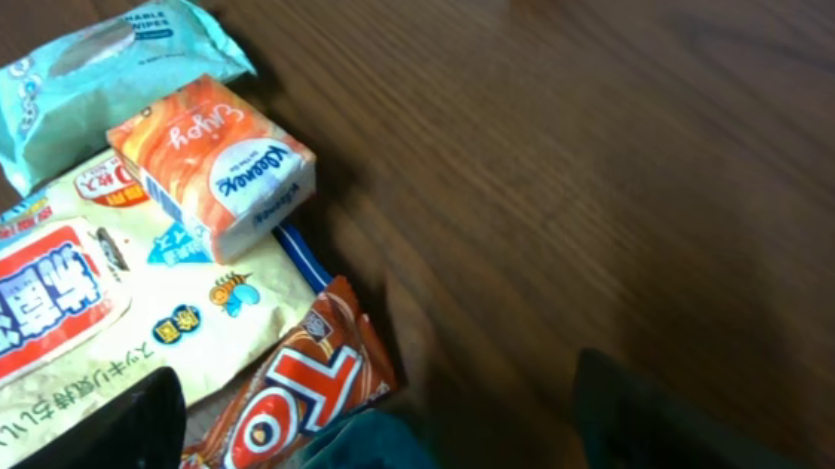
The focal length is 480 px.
Q: Measure how far the teal packet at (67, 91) is from the gripper's fingertips. In cm, please. A rough figure will do. Leave out the unit.
A: 20
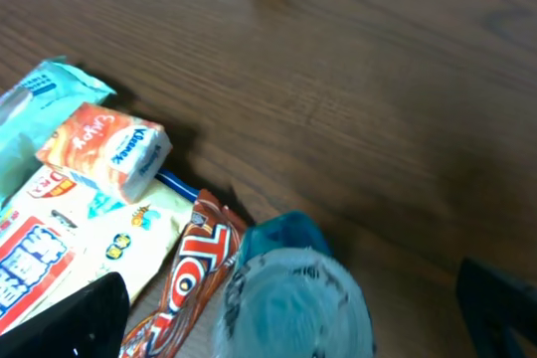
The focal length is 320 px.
Q: Measure how far the teal packet is from the gripper's fingertips. In cm, please. A rough figure will do. Leave out the unit.
A: 25
